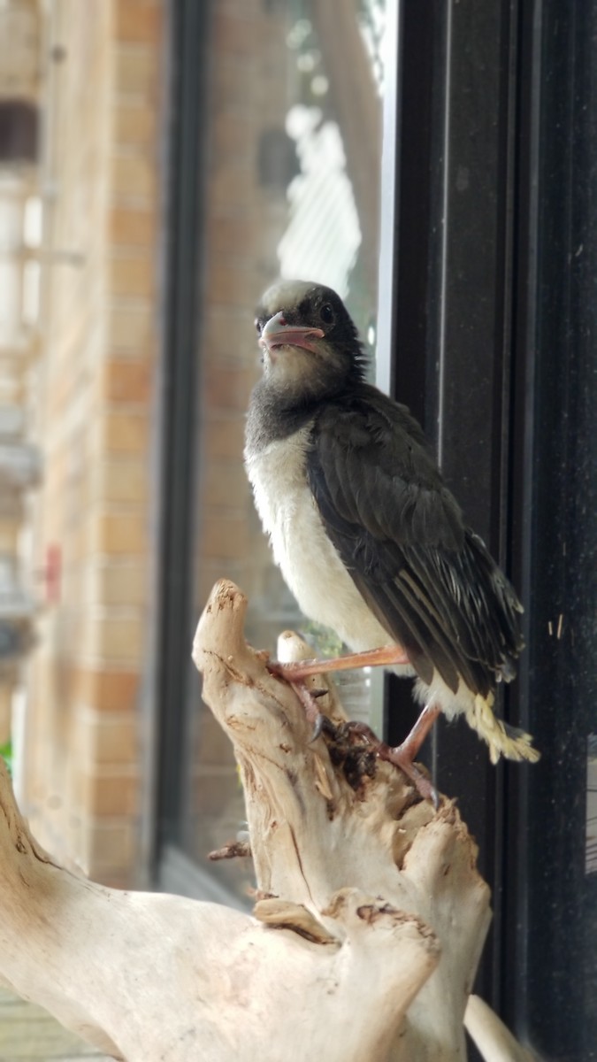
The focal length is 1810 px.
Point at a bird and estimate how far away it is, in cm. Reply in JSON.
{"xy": [371, 526], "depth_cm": 58.9}
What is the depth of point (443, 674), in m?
0.574
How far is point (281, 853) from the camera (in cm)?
53.8
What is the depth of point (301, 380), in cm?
62.3
